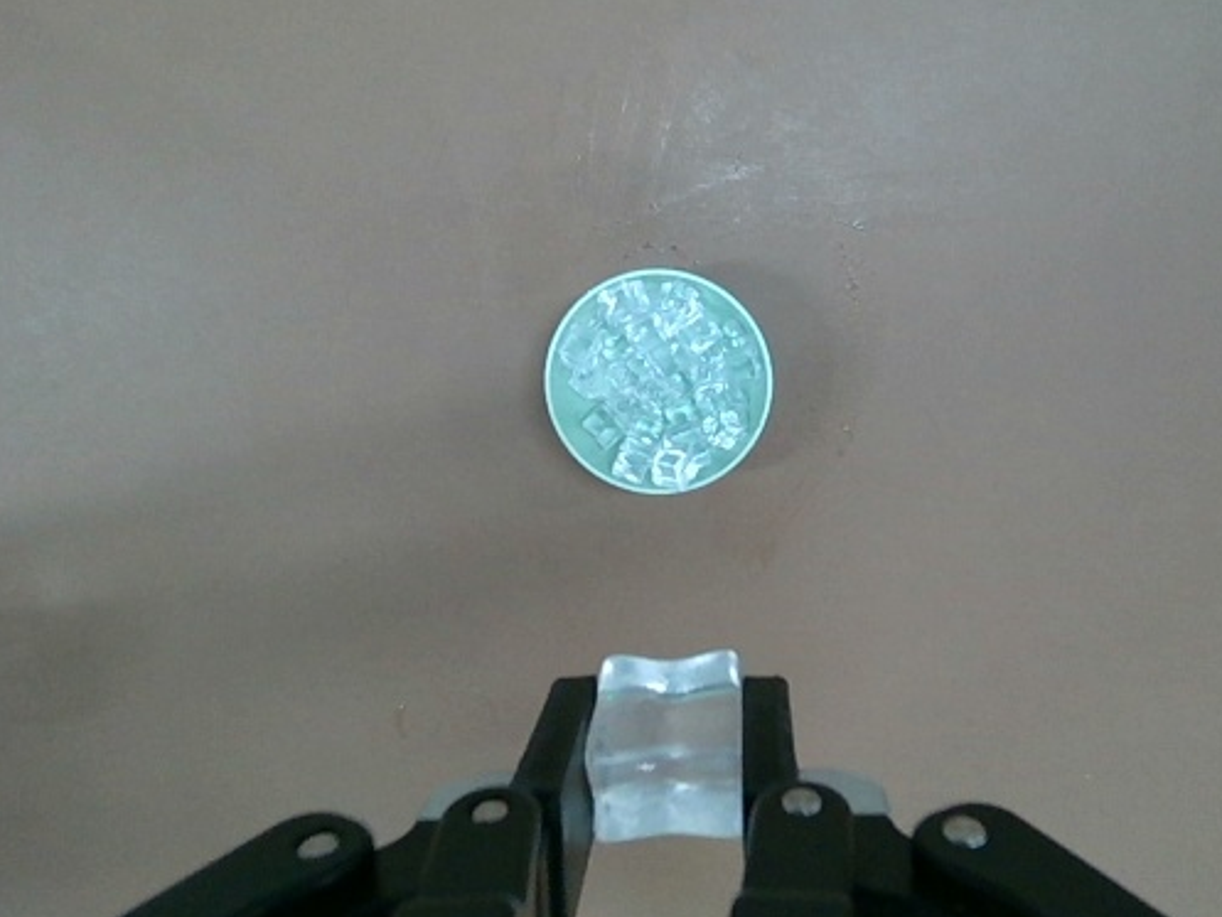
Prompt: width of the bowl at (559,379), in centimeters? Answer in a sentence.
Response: The bowl at (559,379) has a width of 13.5 cm.

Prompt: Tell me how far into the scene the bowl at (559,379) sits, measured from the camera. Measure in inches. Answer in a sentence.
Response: The bowl at (559,379) has a depth from the camera of 22.3 in.

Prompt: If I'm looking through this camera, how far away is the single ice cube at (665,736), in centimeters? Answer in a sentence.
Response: From where the picture was taken, the single ice cube at (665,736) is about 14.2 cm away.

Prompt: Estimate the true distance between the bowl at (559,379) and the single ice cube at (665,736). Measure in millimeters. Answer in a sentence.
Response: The distance from the bowl at (559,379) to the single ice cube at (665,736) is 437 mm.

